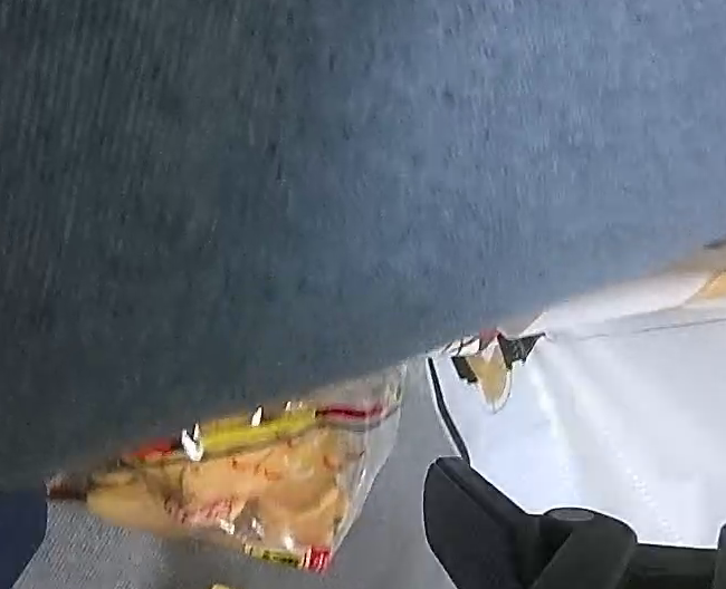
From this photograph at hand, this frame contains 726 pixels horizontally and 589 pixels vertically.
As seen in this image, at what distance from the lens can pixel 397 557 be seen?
296 millimetres

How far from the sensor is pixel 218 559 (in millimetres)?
229

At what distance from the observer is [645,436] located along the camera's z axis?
400mm

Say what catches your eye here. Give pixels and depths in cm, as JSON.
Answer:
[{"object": "grey seat", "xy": [98, 588], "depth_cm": 19.4}]

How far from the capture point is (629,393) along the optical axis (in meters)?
0.400

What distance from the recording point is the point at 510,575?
0.361 ft

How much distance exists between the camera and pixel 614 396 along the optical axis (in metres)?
0.400

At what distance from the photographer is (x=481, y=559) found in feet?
0.385

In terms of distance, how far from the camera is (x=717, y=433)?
0.394m
